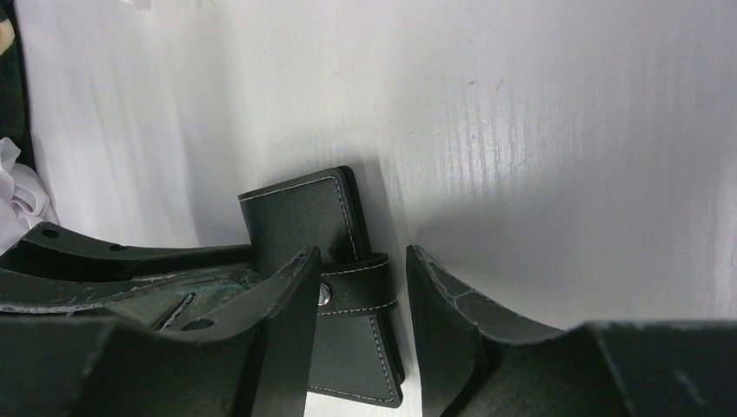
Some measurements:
Input: Tell me how far into the scene the point at x=428, y=98 sits, measured from the camera. (in mm) Roughly is fine. Reply in plain English.
Output: About 135 mm from the camera.
Input: How much farther than the point at x=462, y=89 is the point at x=308, y=177 from the camera, in mm? Roughly is fine. Reply in plain English.
Output: Close to 38 mm.
Input: Please compute the straight-line distance between the point at x=322, y=234 and the point at x=308, y=177. (in mm) Roughly is fine. Reply in plain English.
Output: roughly 26 mm
Input: Where along the depth axis is the point at x=322, y=234, counting from the camera, in mm? Roughly is fine. Reply in plain English.
Output: 167 mm.
Input: What is the Euclidean distance between the point at x=395, y=294 and the point at x=533, y=222, in mm? Roughly is fine. Reply in plain English.
Output: About 65 mm.
Input: Depth reading at the point at x=611, y=82, in mm? Roughly is fine. Reply in plain English.
Output: It's roughly 101 mm from the lens.
Input: Please determine whether the point at x=395, y=294 is closer to the camera than the point at x=533, y=222. Write 1 for yes and 0 for no.
Output: 0
